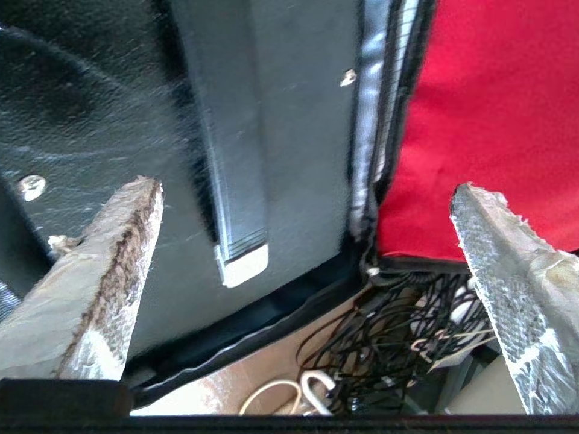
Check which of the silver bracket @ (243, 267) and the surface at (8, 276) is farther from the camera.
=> the silver bracket @ (243, 267)
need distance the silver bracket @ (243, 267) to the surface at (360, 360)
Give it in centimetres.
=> about 63.7 centimetres
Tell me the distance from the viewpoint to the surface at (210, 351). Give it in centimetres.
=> about 22.8 centimetres
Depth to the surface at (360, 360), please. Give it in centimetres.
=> about 76.9 centimetres
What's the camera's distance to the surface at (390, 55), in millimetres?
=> about 189 millimetres
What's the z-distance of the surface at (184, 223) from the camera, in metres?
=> about 0.176 metres
